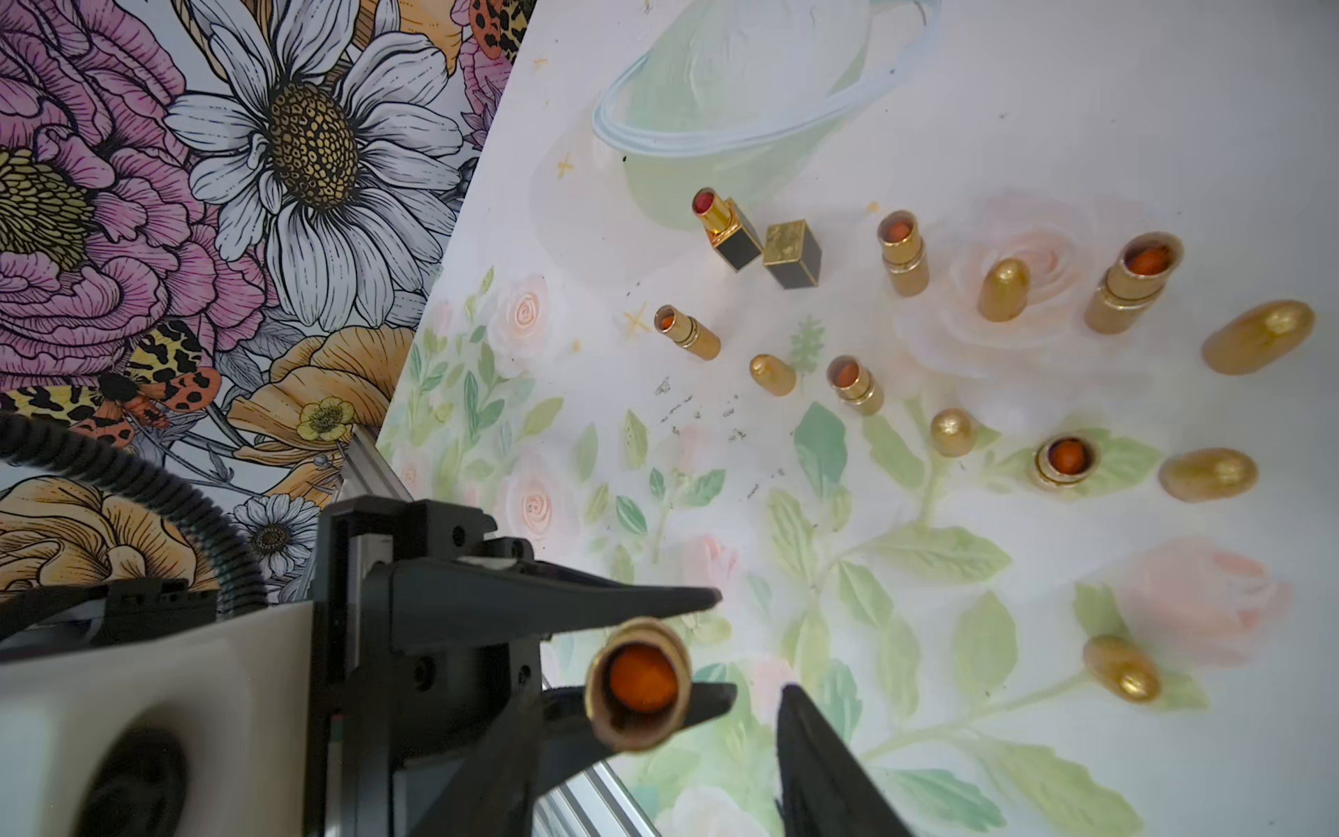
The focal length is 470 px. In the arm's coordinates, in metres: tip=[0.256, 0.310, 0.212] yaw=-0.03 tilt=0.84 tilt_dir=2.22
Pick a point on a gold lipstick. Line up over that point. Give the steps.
Gold lipstick: at (643, 678)
Going straight down, the gripper lands at: (870, 585)
Error right in the picture: about 0.007 m (measured in the arm's xy plane; from this camera angle, the point appears left of the landing spot)
Error up in the picture: about 0.009 m (measured in the arm's xy plane; from this camera angle, the point appears below the landing spot)
Picture right, in the arm's axes = (cos(yaw), sin(yaw)) = (cos(-0.03), sin(-0.03)) = (1.000, -0.030)
Picture up, in the arm's axes = (-sin(yaw), cos(yaw)) = (0.030, 1.000)
Move = error right * picture right + error up * picture up = 0.007 * (1.000, -0.030) + 0.009 * (0.030, 1.000) = (0.007, 0.009) m
New position = tip + move = (0.256, 0.310) + (0.007, 0.009) = (0.263, 0.319) m
Distance to move = sqrt(0.007^2 + 0.009^2) = 0.011 m
Lined up already (within 0.02 m)? 0.011 < 0.02, so yes
